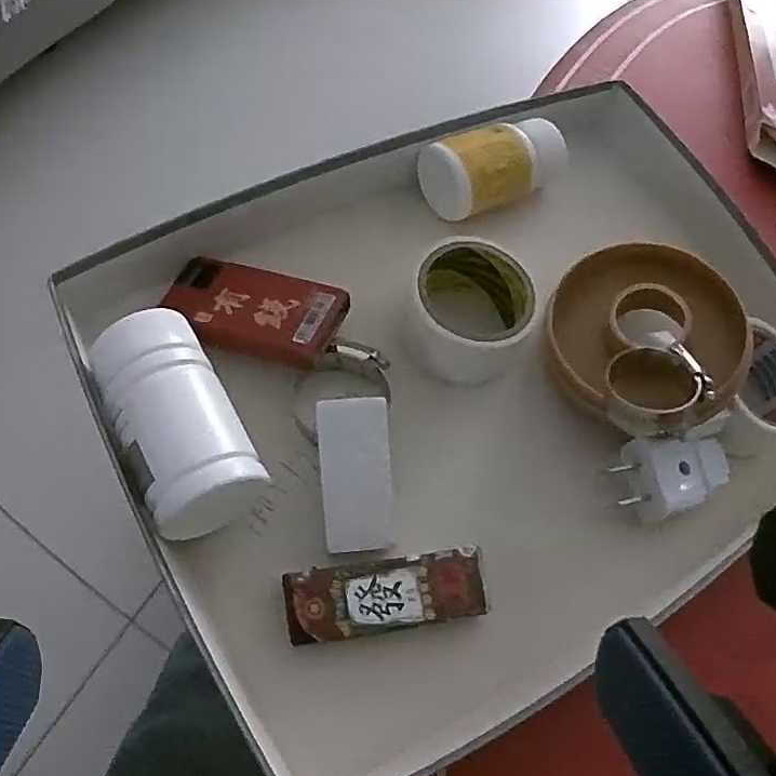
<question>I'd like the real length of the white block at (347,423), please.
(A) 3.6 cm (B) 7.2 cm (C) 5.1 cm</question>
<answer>(C) 5.1 cm</answer>
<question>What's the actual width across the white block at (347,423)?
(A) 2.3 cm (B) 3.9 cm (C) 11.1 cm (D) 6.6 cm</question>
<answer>(A) 2.3 cm</answer>
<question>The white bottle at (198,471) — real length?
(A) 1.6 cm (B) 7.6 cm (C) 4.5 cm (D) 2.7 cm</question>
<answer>(B) 7.6 cm</answer>
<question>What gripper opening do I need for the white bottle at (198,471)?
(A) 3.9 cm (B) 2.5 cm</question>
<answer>(A) 3.9 cm</answer>
